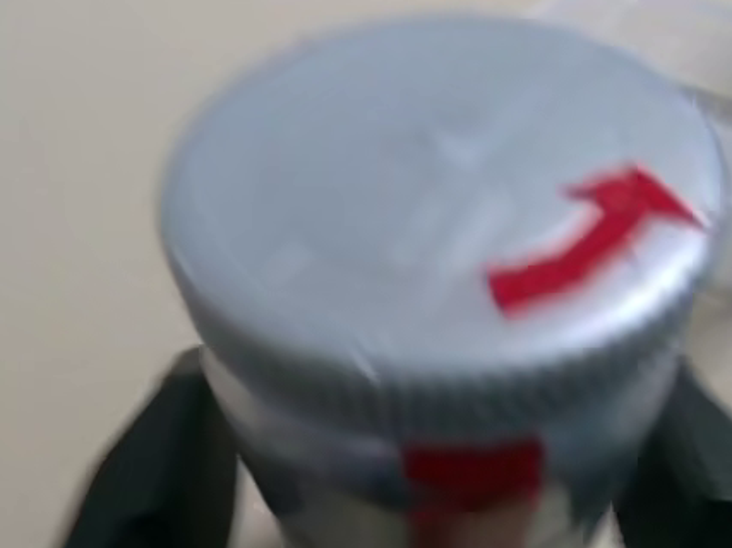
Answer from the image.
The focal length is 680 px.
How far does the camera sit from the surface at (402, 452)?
6 cm
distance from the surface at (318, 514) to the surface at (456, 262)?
3 cm
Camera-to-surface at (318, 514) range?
8 cm
